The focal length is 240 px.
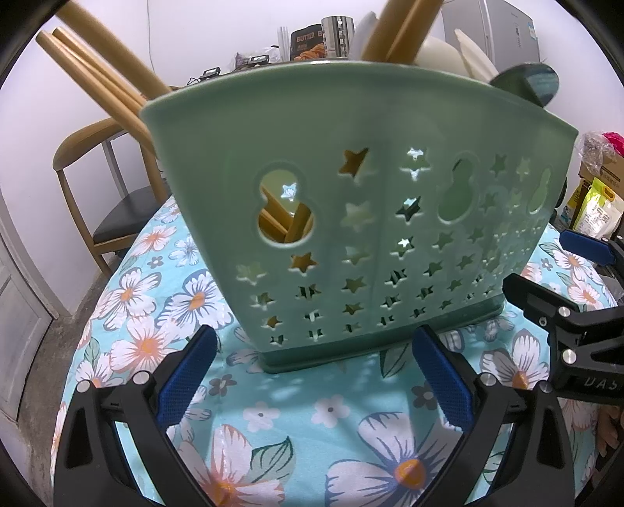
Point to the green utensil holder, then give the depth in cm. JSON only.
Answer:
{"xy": [351, 218], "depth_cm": 7.1}

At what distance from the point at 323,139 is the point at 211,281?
175 mm

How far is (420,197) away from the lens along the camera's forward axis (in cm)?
6.9

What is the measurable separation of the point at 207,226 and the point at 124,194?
1093 millimetres

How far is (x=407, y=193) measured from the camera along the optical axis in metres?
0.067

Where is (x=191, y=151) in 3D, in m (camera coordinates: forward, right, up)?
(0.050, -0.030, 0.027)

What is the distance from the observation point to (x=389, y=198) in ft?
0.222

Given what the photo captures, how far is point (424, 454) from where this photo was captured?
80 millimetres

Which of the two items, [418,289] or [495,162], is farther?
[418,289]

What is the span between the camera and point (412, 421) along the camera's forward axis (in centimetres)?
9.5

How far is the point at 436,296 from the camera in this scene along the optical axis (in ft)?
0.347

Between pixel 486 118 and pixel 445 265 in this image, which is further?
pixel 445 265

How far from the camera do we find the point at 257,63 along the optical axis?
2.634ft

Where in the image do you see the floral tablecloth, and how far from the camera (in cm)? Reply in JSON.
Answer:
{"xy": [272, 421], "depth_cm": 10.5}

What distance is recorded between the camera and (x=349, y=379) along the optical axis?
121mm

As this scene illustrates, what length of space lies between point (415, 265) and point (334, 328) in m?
0.048

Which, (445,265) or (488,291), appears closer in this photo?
(445,265)

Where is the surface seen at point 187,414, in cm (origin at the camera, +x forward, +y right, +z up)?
(10.5, -7.3, -8.9)

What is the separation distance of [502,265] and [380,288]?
0.246 feet
